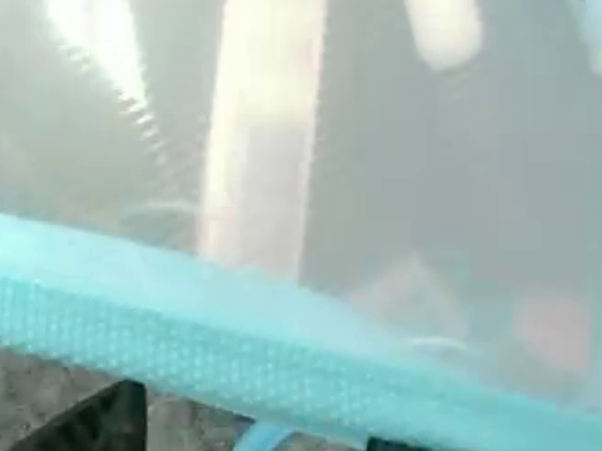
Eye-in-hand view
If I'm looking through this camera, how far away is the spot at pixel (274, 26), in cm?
18.6
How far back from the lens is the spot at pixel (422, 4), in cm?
19.2
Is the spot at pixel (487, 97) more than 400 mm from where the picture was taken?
No
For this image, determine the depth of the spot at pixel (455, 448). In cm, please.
11.5
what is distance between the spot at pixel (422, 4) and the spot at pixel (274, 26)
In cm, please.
3.4
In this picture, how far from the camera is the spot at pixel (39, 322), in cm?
12.1
